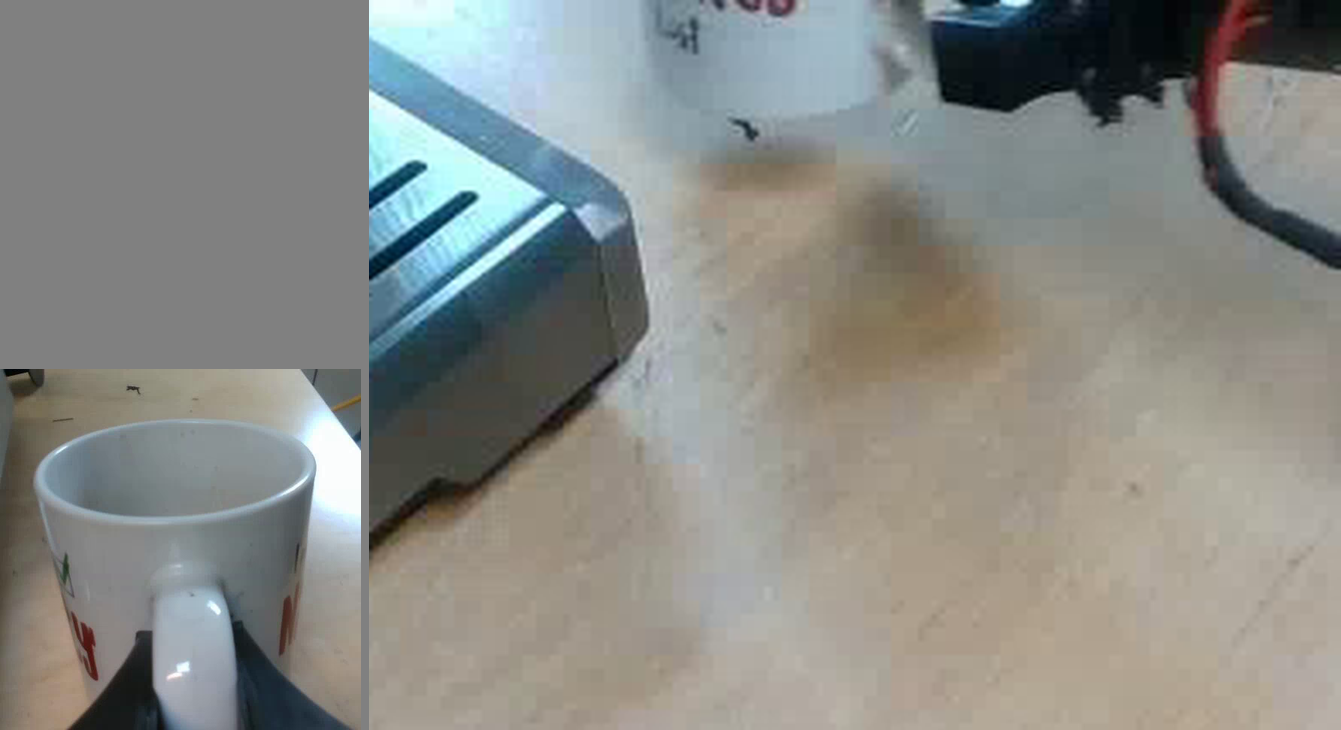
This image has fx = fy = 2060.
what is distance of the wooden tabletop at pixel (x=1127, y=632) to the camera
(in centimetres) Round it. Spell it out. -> fifty centimetres
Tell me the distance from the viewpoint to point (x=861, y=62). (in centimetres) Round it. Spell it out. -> fifty-five centimetres
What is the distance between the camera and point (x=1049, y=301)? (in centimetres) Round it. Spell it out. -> fifty-eight centimetres
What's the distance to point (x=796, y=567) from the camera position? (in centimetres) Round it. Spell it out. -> fifty centimetres
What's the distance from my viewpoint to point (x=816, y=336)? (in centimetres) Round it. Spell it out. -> fifty-six centimetres
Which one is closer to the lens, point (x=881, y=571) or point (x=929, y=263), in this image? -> point (x=881, y=571)
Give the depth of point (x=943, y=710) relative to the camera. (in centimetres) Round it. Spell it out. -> forty-seven centimetres
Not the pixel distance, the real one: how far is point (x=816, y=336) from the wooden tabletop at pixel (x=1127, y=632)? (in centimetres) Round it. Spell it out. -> twelve centimetres
